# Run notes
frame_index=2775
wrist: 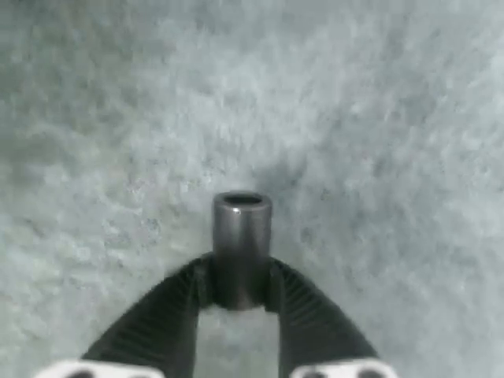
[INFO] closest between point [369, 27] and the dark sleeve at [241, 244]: The dark sleeve at [241, 244].
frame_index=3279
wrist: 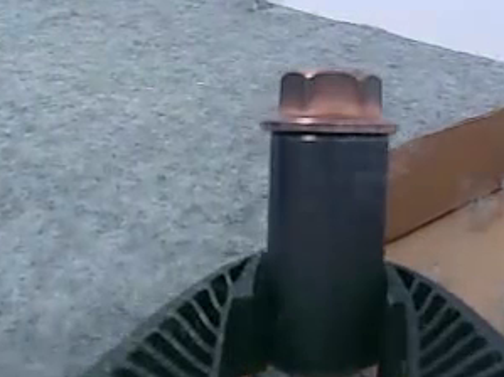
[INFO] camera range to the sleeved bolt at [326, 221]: 11 cm.
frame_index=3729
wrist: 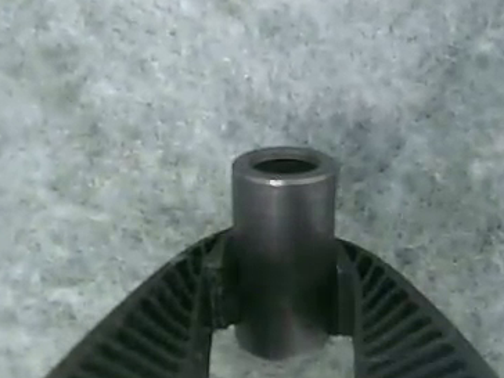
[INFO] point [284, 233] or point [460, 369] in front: Point [460, 369].
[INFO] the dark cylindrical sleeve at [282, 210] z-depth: 11 cm.
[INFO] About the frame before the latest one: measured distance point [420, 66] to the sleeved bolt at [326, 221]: 36 cm.
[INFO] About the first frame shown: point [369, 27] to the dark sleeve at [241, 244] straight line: 9 cm.
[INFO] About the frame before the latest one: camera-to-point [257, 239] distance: 30 cm.
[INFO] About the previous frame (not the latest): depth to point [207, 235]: 30 cm.
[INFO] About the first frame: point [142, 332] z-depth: 9 cm.
